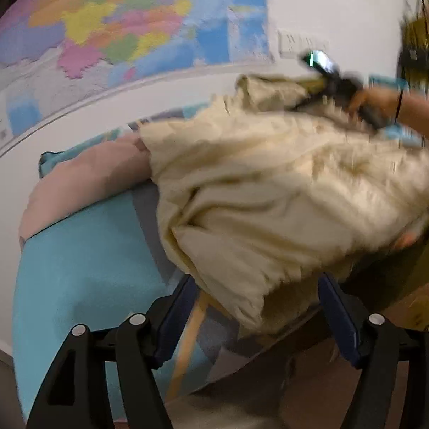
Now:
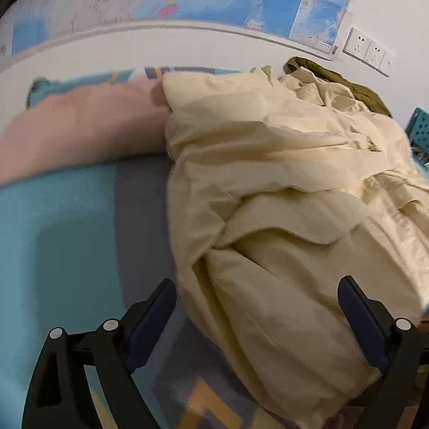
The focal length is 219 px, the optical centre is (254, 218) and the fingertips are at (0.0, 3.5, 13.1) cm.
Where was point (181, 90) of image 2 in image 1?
[152, 136]
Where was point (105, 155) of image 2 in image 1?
[118, 188]
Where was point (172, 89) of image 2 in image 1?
[146, 137]
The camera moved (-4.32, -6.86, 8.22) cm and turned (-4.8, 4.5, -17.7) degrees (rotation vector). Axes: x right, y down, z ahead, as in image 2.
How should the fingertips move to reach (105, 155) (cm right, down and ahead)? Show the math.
Match in image 1: (118, 188)
Lens distortion: too large to triangulate
Depth by eye ≈ 18.8 cm
Right of the camera ≈ -16.0 cm
Down from the camera ≈ -6.8 cm
From the fingertips = (right, down, depth) - fingertips = (-16.0, -6.8, 18.8) - (0.0, 3.5, 13.1) = (-16.0, -10.3, 5.7) cm
Between the fingers? no
